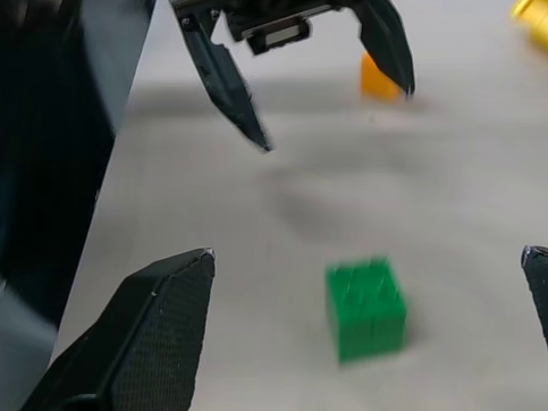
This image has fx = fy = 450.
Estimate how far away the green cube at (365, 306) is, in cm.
20.5
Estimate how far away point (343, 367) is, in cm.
20.5
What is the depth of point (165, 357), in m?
0.072
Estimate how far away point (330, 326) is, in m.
0.214
